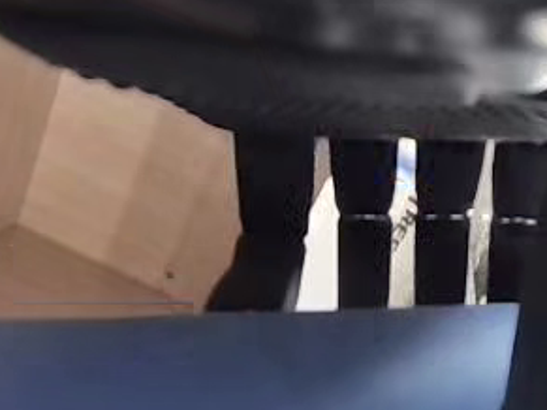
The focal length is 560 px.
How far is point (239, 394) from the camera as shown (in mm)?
68

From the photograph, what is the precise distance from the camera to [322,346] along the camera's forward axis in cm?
8.0

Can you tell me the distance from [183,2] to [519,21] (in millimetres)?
29

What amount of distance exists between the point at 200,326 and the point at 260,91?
31mm

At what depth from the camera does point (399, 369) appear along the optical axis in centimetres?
8.4

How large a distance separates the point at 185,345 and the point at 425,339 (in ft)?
0.13

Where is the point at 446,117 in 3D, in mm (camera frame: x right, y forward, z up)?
(25, 80, 13)

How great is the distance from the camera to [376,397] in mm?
78

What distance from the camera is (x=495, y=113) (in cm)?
7.6

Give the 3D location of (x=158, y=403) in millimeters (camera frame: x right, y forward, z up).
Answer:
(-12, 65, -22)

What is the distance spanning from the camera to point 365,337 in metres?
0.09

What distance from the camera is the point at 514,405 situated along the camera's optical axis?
58 millimetres

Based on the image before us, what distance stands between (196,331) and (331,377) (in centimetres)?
2.0

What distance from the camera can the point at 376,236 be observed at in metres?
0.15

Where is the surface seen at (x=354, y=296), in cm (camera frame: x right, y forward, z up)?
(2.2, 15.0, -2.5)

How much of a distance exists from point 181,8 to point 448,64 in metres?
0.02

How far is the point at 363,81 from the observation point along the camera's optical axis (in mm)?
57

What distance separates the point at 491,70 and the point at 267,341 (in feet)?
0.15
